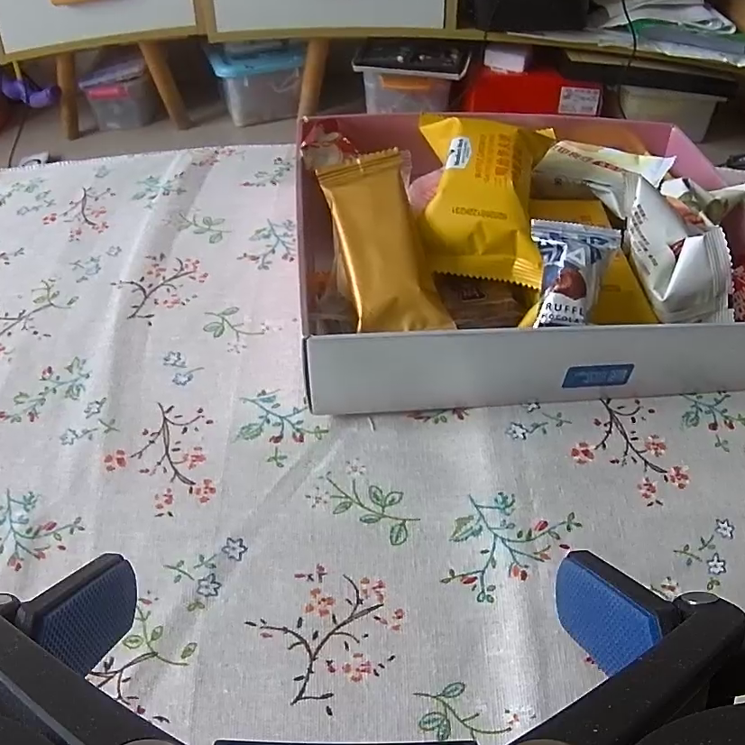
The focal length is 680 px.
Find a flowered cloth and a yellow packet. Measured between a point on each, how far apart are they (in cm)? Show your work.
Flowered cloth: at (68, 371), depth ≈ 31.9 cm
Yellow packet: at (379, 252), depth ≈ 28.3 cm
Gap in the image plane ≈ 16.2 cm
Depth gap = 31.9 - 28.3 = 3.6 cm
Straight-line distance = √(gap in the image plane² + depth gap²) = √(16.2² + 3.6²) = 16.6 cm
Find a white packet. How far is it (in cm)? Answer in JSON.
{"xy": [685, 264], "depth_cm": 26.2}
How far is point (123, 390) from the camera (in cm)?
30.8
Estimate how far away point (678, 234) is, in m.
0.28
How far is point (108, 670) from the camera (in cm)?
22.1
